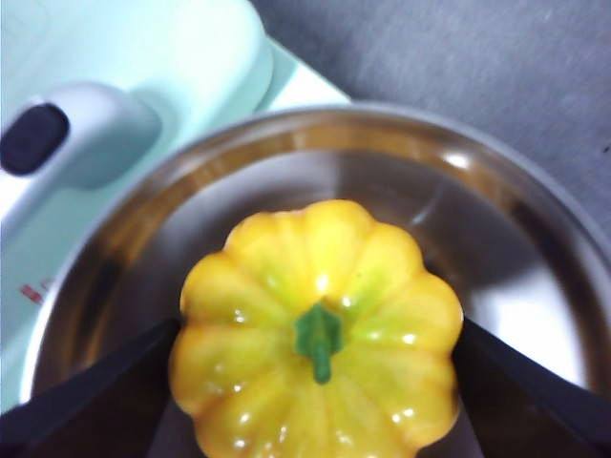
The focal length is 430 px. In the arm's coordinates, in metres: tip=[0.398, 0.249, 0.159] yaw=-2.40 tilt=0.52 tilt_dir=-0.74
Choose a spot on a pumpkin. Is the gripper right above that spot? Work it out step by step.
Pumpkin: pixel (320, 329)
Where the gripper would land: (316, 330)
Gap right in the picture: about 0.002 m
Gap up in the picture: about 0.004 m
Picture right, in the arm's axes = (cos(yaw), sin(yaw)) = (cos(-2.40), sin(-2.40)) = (-0.737, -0.675)
Picture up, in the arm's axes = (-sin(yaw), cos(yaw)) = (0.675, -0.737)
Move = gap right * picture right + gap up * picture up = 0.002 * (-0.737, -0.675) + 0.004 * (0.675, -0.737) = (0.001, -0.004) m
Target = tip + move = (0.398, 0.249) + (0.001, -0.004) = (0.399, 0.245) m
Length of the move = sqrt(0.001^2 + (-0.004)^2) = 0.004 m
Lined up (within 0.02 m)? 0.004 < 0.02, so yes
